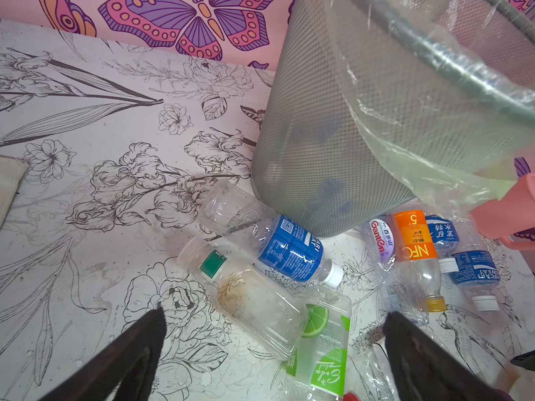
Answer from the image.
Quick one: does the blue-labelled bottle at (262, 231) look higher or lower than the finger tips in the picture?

higher

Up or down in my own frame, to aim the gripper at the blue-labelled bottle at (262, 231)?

down

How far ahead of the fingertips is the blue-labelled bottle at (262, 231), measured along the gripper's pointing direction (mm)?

186 millimetres

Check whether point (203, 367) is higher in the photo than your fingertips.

no

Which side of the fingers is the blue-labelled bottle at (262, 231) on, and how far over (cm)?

left by 1.7 centimetres

